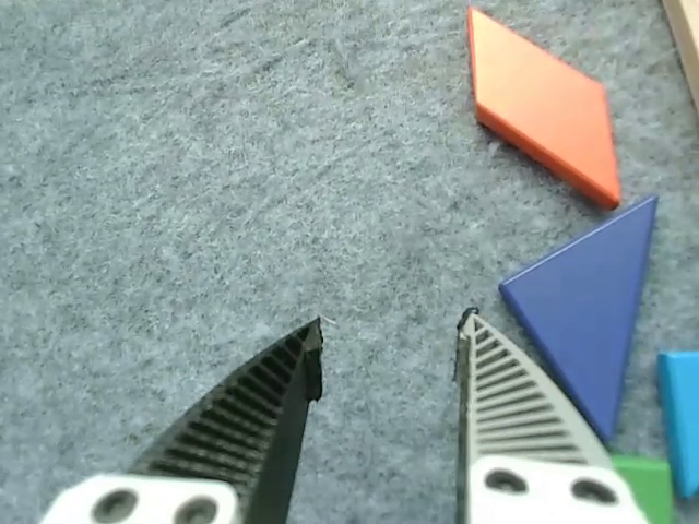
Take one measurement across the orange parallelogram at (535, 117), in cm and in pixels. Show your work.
True span: about 2.6 cm
Edges: (516, 145), (571, 67)
Apparent span = sqrt((571 - 516)^2 + (145 - 67)^2) = 95 px
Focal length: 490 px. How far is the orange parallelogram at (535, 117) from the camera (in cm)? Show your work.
Depth = focal length * true span / apparent span = 490 * 2.6 / 95 = 13.4 cm
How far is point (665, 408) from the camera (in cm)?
12.4
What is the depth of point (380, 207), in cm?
15.6
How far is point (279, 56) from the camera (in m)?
0.177
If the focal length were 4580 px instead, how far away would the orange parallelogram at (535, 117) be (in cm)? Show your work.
Depth = focal length * true span / apparent span = 4580 * 2.6 / 95 = 125.3 cm
